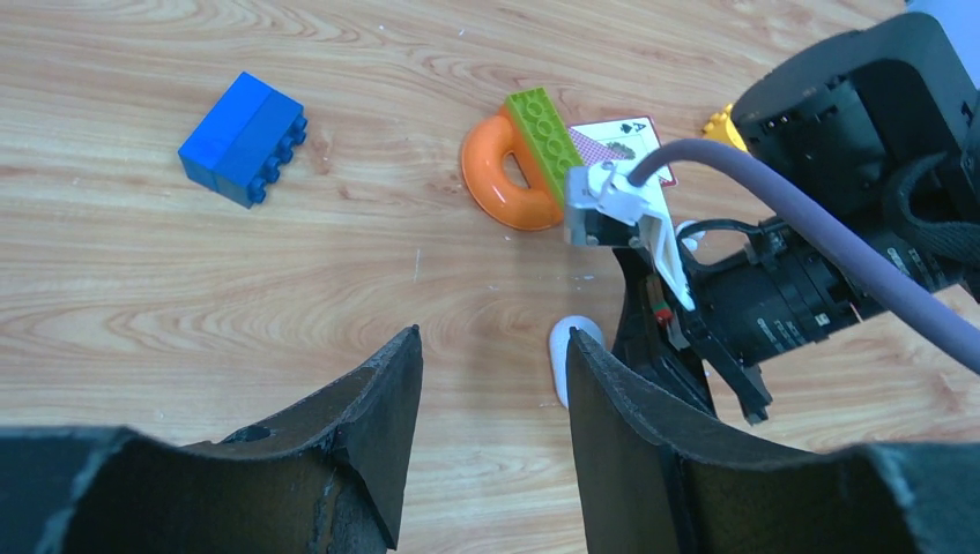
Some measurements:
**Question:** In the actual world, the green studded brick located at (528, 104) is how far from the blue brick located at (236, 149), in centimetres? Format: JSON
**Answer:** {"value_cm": 19.6}

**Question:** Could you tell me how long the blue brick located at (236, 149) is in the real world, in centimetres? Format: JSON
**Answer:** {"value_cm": 6.8}

